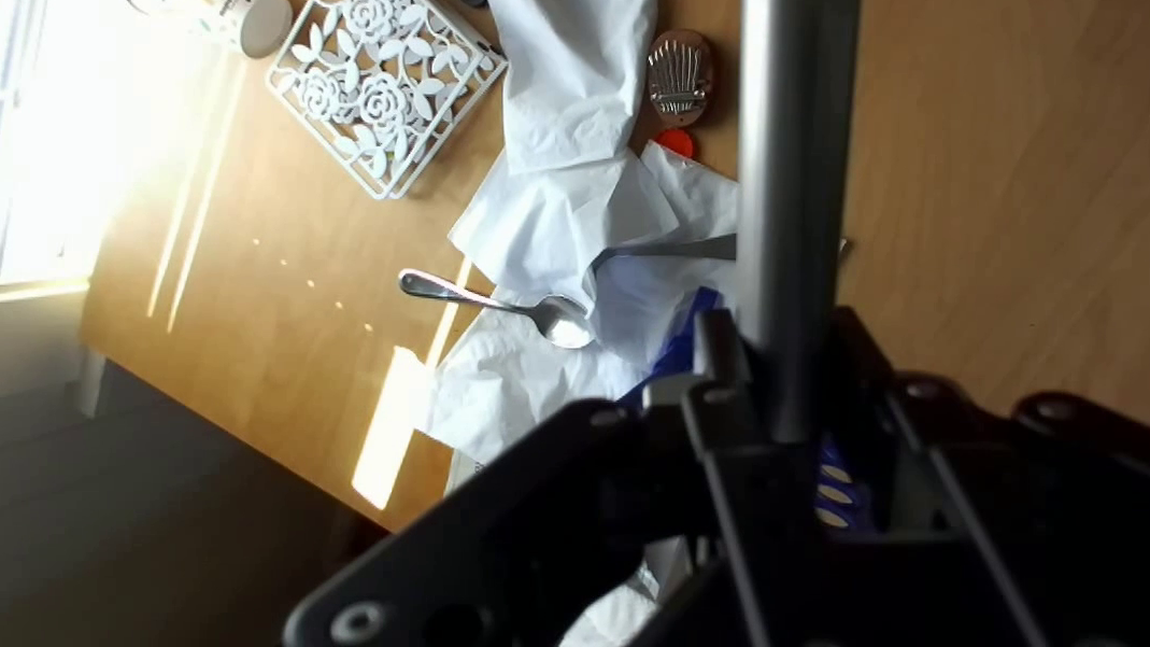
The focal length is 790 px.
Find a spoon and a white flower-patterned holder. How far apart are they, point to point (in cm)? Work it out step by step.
Spoon: pixel (558, 314), depth ≈ 62.9 cm
White flower-patterned holder: pixel (386, 67), depth ≈ 63.1 cm
Offset in the image plane ≈ 24.1 cm
Depth offset = 63.1 - 62.9 = 0.2 cm
Straight-line distance = sqrt(offset in the image plane^2 + depth offset^2) = sqrt(24.1^2 + 0.2^2) = 24.1 cm
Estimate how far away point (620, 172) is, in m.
0.586
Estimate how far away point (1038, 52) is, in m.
0.511
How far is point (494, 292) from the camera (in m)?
0.658
